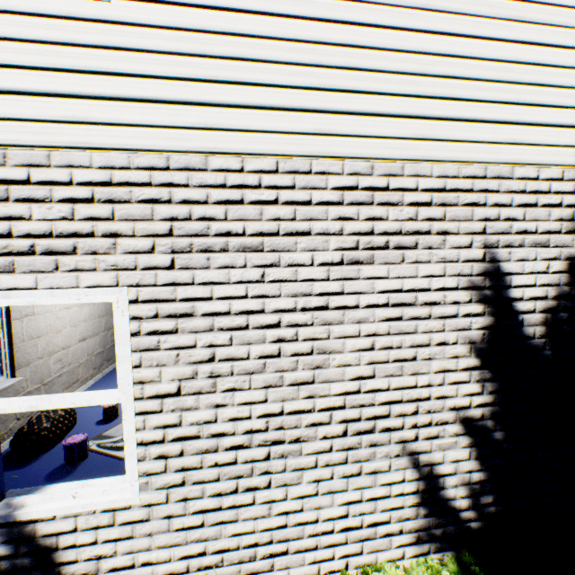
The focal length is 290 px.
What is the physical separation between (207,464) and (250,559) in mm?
871

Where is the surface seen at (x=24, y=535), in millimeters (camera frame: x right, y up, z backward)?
(-1848, -1747, -2021)

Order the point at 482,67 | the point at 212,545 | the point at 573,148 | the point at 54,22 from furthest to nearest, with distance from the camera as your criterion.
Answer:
the point at 573,148, the point at 482,67, the point at 212,545, the point at 54,22

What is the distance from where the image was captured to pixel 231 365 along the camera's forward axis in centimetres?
219

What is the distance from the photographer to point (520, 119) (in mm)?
2463

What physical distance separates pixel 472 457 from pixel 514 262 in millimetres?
1771

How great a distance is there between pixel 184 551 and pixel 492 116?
14.1 ft

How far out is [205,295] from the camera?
6.98ft

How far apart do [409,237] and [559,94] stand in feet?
6.16

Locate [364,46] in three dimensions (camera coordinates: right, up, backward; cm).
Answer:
(59, 186, -222)

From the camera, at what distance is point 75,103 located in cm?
193

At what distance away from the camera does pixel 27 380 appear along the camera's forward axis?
496 centimetres

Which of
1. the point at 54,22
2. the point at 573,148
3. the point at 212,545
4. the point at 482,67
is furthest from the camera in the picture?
the point at 573,148

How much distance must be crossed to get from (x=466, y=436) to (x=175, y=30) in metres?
3.94

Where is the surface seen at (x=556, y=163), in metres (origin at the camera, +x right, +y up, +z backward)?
(2.38, 1.09, -2.54)

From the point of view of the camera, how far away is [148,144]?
2016 millimetres

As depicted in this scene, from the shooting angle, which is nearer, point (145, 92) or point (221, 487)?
point (145, 92)

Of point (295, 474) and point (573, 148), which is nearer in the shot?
point (295, 474)

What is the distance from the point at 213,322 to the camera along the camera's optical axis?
215 cm

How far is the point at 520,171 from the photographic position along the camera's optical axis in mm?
2490

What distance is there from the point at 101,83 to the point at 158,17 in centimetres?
61

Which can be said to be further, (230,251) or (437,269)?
(437,269)

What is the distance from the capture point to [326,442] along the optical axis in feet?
7.68
